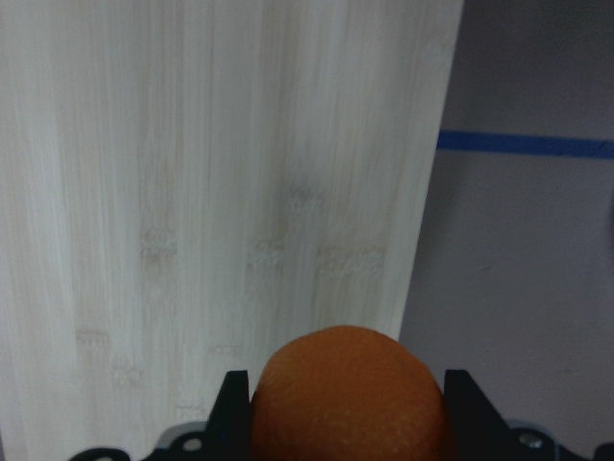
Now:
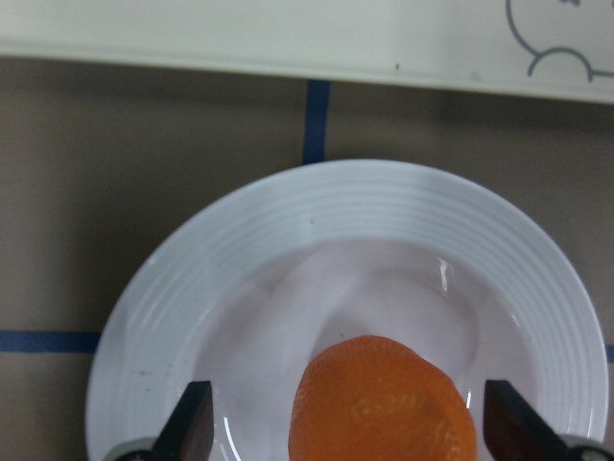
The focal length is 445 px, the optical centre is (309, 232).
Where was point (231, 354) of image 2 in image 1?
out of view
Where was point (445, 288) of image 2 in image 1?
out of view
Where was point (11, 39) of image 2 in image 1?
out of view
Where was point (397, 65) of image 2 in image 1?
out of view
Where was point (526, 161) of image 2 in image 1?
out of view
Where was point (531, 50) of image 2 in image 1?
out of view
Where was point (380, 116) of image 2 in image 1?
out of view
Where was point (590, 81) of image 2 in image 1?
out of view
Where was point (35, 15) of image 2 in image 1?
out of view
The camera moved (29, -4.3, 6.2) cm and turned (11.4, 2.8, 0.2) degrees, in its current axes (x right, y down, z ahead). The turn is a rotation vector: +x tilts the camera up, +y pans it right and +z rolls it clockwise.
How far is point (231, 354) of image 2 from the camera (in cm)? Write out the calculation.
In image 1: out of view, so can't triangulate
Estimated depth ≈ 19.1 cm
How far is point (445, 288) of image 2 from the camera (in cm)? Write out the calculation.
In image 1: out of view, so can't triangulate
Estimated depth ≈ 19.5 cm
